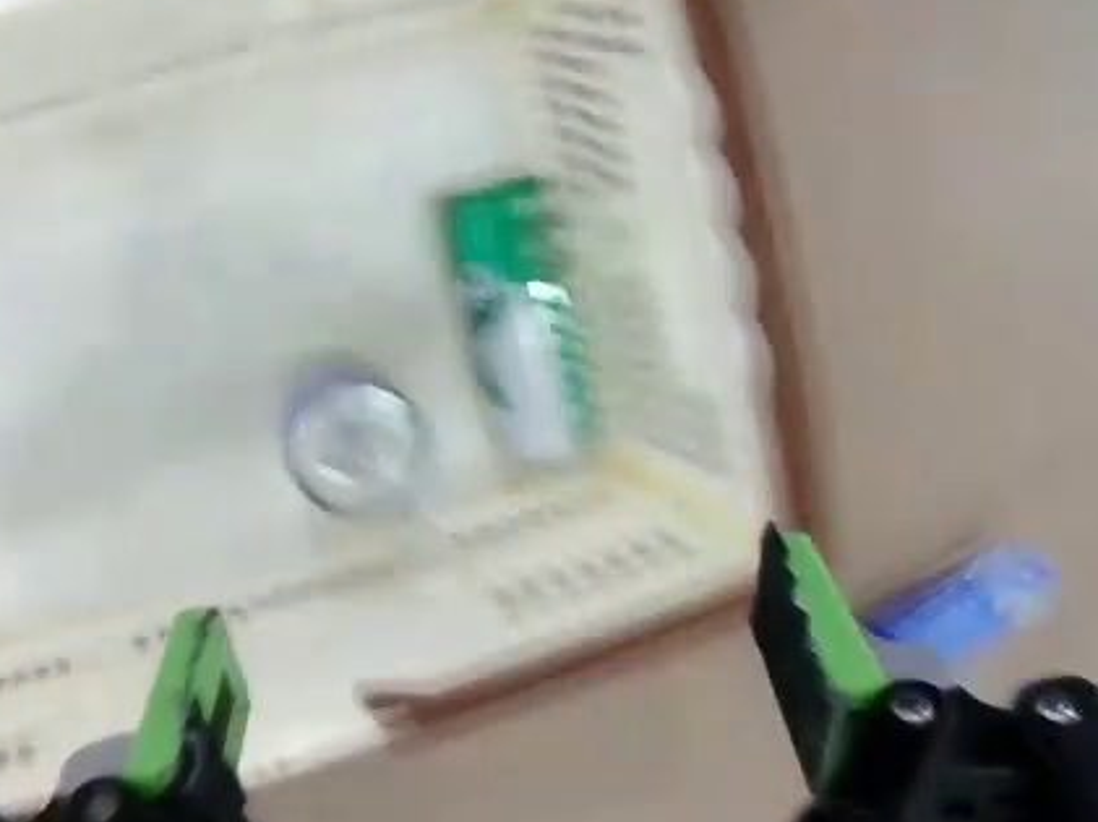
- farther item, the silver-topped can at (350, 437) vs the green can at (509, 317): green can
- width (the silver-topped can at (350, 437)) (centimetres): 4.9
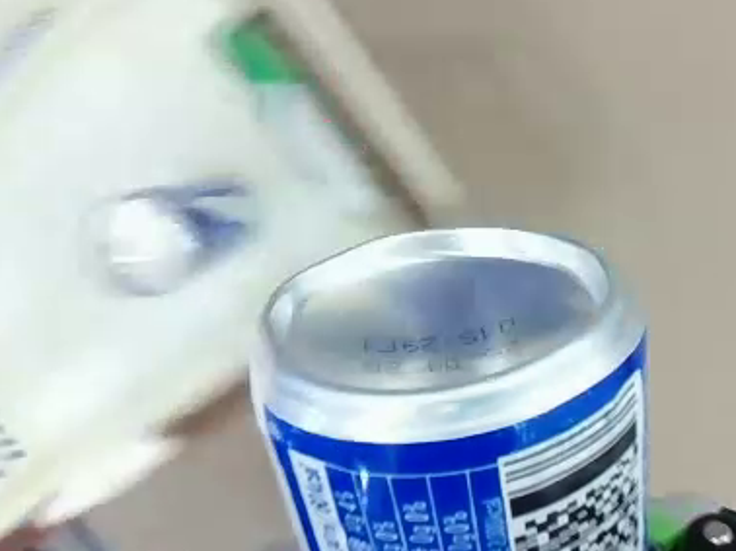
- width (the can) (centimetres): 6.3
